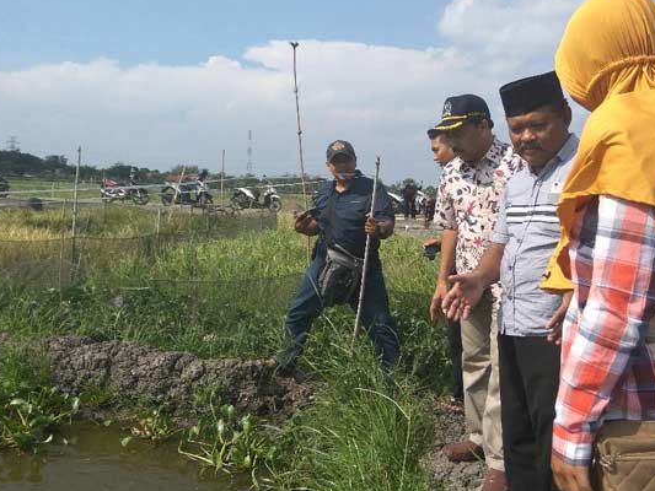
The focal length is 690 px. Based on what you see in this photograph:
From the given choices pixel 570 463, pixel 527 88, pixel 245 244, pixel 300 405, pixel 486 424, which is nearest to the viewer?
pixel 570 463

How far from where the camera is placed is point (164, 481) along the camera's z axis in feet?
11.8

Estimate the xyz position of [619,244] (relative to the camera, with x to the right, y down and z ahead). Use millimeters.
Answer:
(558, -1, 1289)

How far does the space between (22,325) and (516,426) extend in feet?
13.2

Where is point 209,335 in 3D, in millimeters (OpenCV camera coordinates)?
(-826, 634, 4845)

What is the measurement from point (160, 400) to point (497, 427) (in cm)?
226

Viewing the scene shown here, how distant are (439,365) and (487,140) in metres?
1.86

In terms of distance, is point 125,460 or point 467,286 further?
point 125,460

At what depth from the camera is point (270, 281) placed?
523 centimetres

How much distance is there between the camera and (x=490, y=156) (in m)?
3.26

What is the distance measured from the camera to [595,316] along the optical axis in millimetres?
1327

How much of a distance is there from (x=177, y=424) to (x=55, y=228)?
352 inches

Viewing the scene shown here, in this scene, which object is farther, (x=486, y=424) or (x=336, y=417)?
(x=336, y=417)

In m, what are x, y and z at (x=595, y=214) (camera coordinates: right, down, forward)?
(0.56, -0.07, 1.43)

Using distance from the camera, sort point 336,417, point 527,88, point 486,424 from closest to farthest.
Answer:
1. point 527,88
2. point 486,424
3. point 336,417

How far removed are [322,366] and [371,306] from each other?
19.1 inches

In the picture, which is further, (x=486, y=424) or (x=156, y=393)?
(x=156, y=393)

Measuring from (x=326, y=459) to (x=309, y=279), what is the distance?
4.55 feet

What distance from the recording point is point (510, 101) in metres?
2.15

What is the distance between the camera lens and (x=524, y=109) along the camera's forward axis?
2151 millimetres

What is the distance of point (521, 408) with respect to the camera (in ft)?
6.82

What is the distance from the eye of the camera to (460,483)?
9.70 feet

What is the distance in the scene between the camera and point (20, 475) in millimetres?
3645
